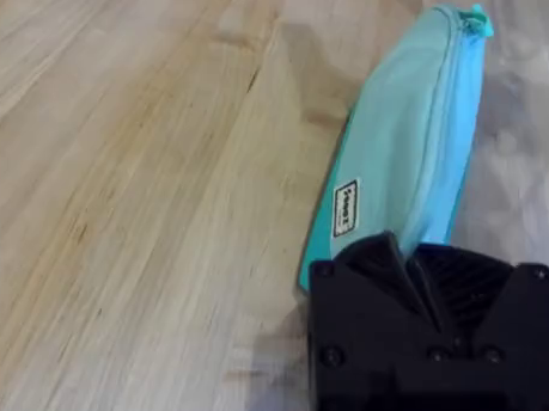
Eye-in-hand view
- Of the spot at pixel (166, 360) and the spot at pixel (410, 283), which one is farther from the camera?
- the spot at pixel (166, 360)
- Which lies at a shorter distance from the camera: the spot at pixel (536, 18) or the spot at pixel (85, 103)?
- The spot at pixel (85, 103) is in front.
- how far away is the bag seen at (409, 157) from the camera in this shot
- It's roughly 210 millimeters from the lens.
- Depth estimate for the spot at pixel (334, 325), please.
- Looks like 118 millimeters.
